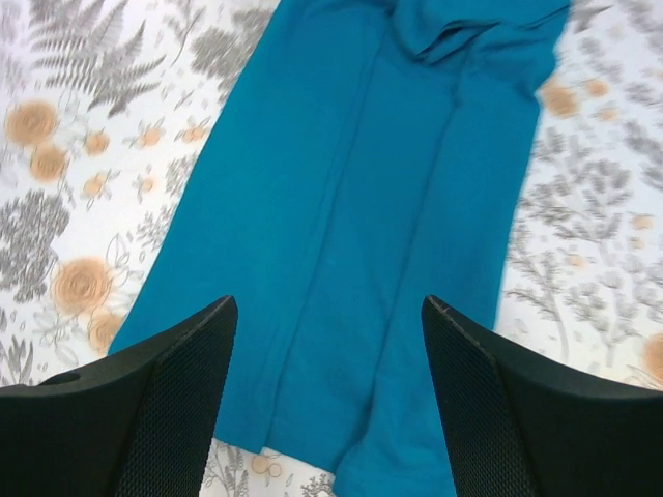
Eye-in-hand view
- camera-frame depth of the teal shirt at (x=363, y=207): 313 millimeters
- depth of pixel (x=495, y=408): 82 millimeters
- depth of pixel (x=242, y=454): 268 millimeters
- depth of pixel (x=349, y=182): 318 millimeters
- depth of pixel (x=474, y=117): 338 millimeters
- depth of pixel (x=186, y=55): 348 millimeters
